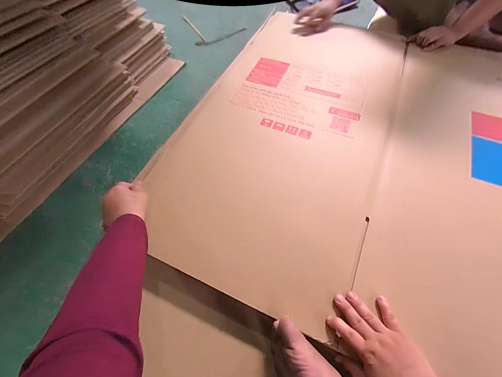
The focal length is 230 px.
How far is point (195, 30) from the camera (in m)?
0.96
